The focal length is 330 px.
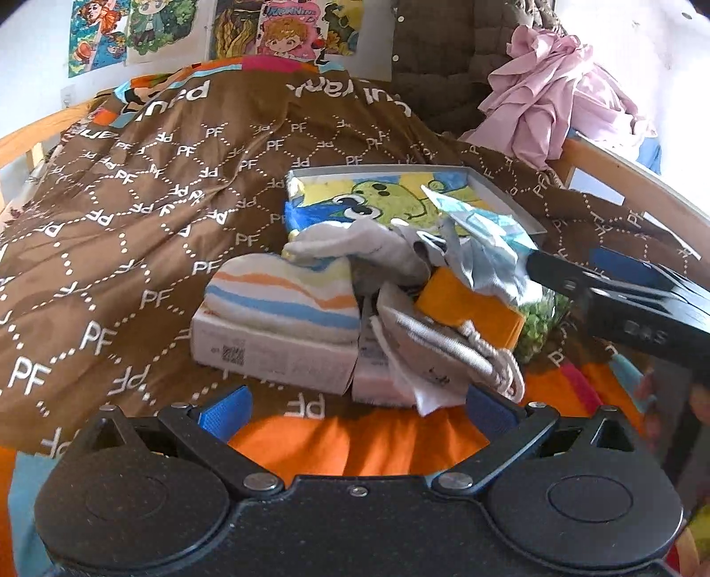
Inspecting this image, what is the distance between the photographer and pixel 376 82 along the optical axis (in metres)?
1.023

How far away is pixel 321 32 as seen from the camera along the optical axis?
86.7 centimetres

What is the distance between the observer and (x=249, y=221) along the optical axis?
17.59 inches

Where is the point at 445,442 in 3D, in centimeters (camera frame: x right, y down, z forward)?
(6.6, 10.5, 23.5)

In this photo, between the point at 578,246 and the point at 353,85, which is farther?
the point at 353,85

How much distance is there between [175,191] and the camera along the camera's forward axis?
431 millimetres

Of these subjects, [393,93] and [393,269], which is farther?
[393,93]

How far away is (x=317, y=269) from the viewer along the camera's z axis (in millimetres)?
279

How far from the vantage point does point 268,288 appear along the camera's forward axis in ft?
0.788

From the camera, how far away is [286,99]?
0.606m

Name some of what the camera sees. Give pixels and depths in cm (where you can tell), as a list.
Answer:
- blue-and-white packet (484, 231): 20.7 cm
- striped folded cloth (284, 289): 24.0 cm
- grey drawstring pouch (444, 351): 20.8 cm
- brown patterned quilt (133, 213)
- pale grey cloth (364, 249): 25.6 cm
- white box (271, 355): 23.8 cm

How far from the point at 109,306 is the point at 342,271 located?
8.45 inches

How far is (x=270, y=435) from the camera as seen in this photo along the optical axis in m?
0.199

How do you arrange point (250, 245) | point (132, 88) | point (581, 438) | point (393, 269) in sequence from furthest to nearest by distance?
point (132, 88)
point (250, 245)
point (393, 269)
point (581, 438)

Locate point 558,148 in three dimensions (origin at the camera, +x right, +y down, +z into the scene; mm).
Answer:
(405, -321, 532)

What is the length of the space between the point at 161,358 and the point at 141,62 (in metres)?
1.148

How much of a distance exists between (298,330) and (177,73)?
1049 millimetres

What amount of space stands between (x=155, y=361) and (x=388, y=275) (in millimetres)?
211
